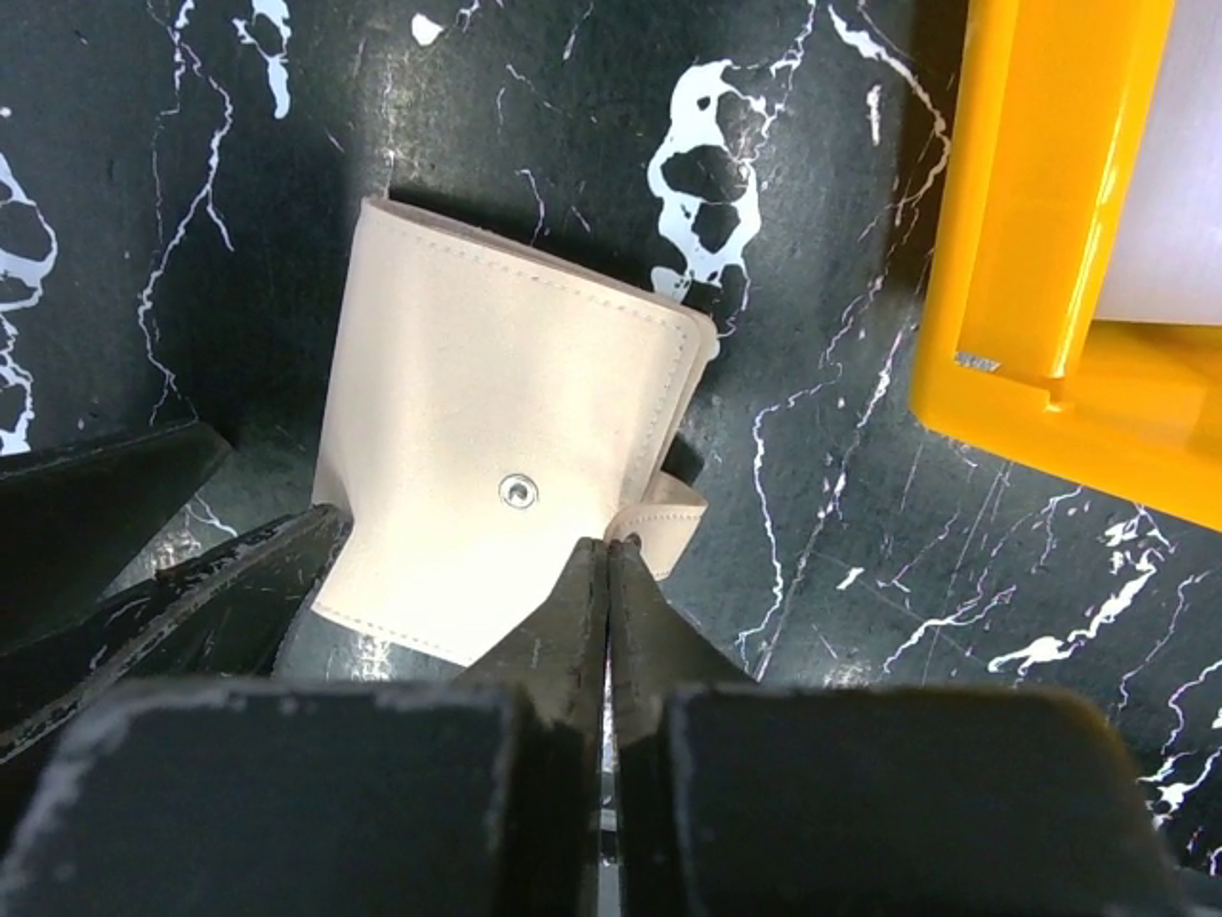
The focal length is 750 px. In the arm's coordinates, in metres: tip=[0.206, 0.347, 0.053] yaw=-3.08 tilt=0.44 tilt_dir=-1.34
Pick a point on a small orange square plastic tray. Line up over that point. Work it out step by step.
Small orange square plastic tray: pixel (1110, 405)
Spot straight below the gripper: (618, 511)
Error right in the image ≈ 0.087 m
Error up in the image ≈ 0.036 m
Image right, in the arm's axes = (cos(yaw), sin(yaw)) = (cos(-3.08), sin(-3.08)) = (-0.998, -0.062)
Image up, in the arm's axes = (-sin(yaw), cos(yaw)) = (0.062, -0.998)
Move = error right * image right + error up * image up = 0.087 * (-0.998, -0.062) + 0.036 * (0.062, -0.998) = (-0.085, -0.041) m
Goal = tip + move = (0.206, 0.347) + (-0.085, -0.041) = (0.121, 0.306) m
Length of the move = sqrt((-0.085)^2 + (-0.041)^2) = 0.094 m
Lined up already (within 0.02 m)? 0.094 >= 0.02, so no
